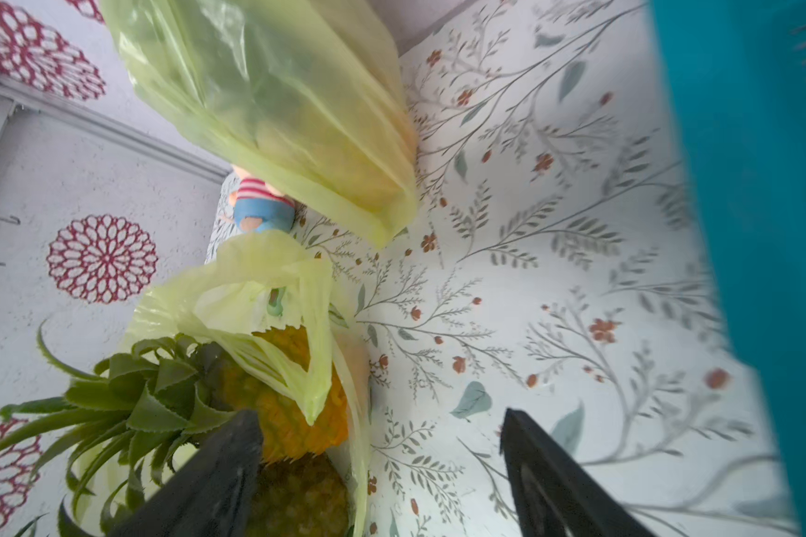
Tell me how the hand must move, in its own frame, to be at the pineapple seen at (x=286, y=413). left 2.7 inches, down 4.1 inches, forward 3.4 inches
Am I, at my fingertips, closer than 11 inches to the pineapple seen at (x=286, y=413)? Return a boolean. true
